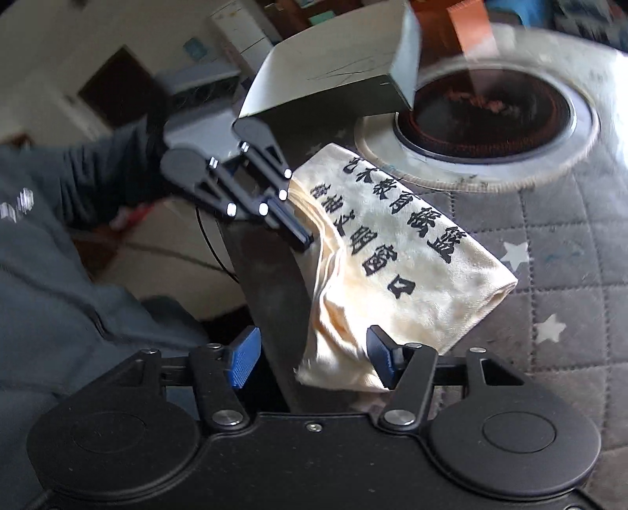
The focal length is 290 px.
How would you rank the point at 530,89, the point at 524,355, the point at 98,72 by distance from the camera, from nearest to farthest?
the point at 524,355, the point at 530,89, the point at 98,72

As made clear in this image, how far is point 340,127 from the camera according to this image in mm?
384

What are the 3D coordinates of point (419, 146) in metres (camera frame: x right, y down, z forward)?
(0.113, -0.121, 0.282)

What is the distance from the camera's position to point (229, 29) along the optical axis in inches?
117.78

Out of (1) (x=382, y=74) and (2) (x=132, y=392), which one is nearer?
(2) (x=132, y=392)

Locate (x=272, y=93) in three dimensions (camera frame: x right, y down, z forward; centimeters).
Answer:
(-7.7, -31.1, 48.1)

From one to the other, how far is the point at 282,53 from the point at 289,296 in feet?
1.595

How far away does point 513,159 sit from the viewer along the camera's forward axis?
0.683ft

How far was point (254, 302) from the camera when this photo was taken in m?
0.278

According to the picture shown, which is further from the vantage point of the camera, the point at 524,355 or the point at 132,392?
the point at 524,355

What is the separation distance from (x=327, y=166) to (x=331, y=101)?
0.113 m

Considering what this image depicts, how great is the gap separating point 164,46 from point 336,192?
432.6 cm

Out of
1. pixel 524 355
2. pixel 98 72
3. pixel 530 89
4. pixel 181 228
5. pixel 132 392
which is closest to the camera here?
pixel 132 392

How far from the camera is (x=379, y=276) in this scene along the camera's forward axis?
0.209 meters

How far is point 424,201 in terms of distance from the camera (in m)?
0.235

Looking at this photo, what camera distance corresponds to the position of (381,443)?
0.156ft

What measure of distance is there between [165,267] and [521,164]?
2.084m

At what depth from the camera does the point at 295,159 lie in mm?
394

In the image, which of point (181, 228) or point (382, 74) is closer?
point (382, 74)

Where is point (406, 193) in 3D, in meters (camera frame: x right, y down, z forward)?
(0.078, -0.056, 0.233)

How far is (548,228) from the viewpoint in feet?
0.523

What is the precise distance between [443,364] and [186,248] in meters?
1.948

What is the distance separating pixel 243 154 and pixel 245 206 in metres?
0.062
